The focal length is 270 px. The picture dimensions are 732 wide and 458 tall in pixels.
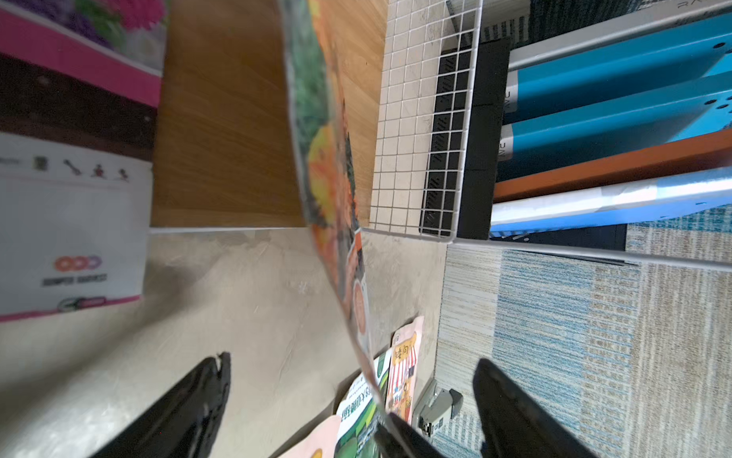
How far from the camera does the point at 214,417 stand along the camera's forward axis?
0.082 meters

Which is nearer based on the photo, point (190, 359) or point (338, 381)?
point (190, 359)

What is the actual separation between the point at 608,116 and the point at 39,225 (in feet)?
1.563

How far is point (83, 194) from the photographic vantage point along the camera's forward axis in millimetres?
68

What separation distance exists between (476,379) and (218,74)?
14.6 cm

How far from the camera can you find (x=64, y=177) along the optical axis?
6.5 cm

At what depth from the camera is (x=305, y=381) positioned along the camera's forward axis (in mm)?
191

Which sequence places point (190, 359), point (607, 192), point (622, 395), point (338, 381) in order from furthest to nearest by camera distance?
point (622, 395) → point (607, 192) → point (338, 381) → point (190, 359)

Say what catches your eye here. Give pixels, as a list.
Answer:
- seed bag (331, 174)

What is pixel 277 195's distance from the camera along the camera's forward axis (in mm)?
132

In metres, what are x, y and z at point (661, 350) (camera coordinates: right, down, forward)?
(0.480, 0.184, 0.474)

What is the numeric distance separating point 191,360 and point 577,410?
26.32 inches

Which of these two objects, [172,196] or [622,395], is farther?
[622,395]

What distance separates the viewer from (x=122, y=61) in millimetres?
72

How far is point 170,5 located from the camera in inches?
3.22

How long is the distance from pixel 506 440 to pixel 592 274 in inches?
22.32

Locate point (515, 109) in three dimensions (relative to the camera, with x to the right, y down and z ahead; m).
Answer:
(0.212, -0.162, 0.392)

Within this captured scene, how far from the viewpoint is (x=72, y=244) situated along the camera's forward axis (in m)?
0.068
